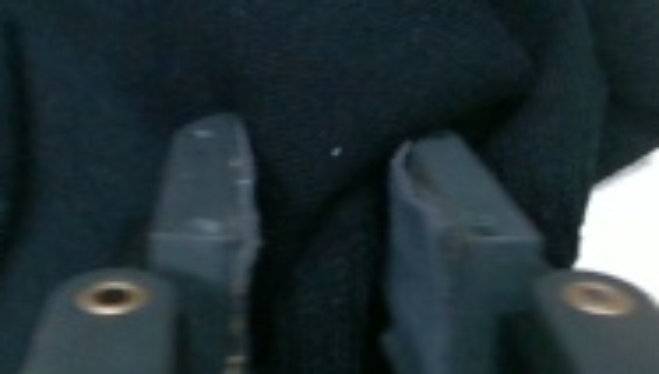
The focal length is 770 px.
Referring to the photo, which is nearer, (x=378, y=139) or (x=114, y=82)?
(x=378, y=139)

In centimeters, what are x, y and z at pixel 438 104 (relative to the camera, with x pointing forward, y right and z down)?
(10.0, 1.4, -1.1)

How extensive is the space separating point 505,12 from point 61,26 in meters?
0.071

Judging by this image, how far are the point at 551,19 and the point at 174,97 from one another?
2.22 inches

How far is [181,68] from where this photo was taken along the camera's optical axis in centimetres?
11.4

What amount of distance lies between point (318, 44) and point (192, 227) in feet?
0.131

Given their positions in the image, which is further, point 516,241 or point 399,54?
point 399,54

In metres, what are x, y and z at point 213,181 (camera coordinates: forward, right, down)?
(0.084, -0.013, -0.001)

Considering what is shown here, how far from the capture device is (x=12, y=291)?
0.112 metres

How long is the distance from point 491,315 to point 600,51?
61 millimetres

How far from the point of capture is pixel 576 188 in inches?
4.07

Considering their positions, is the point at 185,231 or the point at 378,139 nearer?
the point at 185,231

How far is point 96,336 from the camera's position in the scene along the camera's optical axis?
65mm

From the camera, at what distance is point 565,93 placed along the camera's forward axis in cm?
11.0

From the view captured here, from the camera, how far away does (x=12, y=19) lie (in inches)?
4.88

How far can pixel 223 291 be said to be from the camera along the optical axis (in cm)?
7.5

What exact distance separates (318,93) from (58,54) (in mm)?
50

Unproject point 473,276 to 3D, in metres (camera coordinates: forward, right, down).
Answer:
(0.077, 0.014, 0.009)

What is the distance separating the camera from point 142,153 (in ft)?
0.376

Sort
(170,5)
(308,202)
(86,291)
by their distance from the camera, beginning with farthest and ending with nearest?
(170,5), (308,202), (86,291)

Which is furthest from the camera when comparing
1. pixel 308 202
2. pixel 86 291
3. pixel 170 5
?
pixel 170 5

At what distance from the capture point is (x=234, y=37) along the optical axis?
0.109m

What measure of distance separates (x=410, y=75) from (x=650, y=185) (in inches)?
2.09
